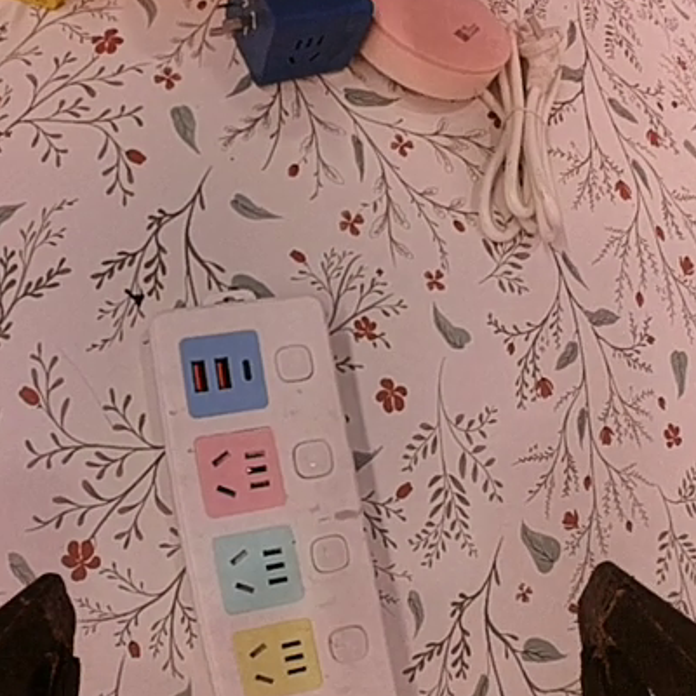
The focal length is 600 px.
Operator: The distance from the gripper fingertips to the white power strip located at (244, 373) is what (cm)?
Robot: approximately 16.0 cm
Operator: What left-right and up-down translation of the end effector aligns it with the blue plug cube, leaving depth alone (cm)?
Robot: left 1.0 cm, then up 11.1 cm
Operator: Along the line the hand is pointing, how far ahead of the fingertips does the blue plug cube lie (cm)?
Robot: approximately 25.2 cm
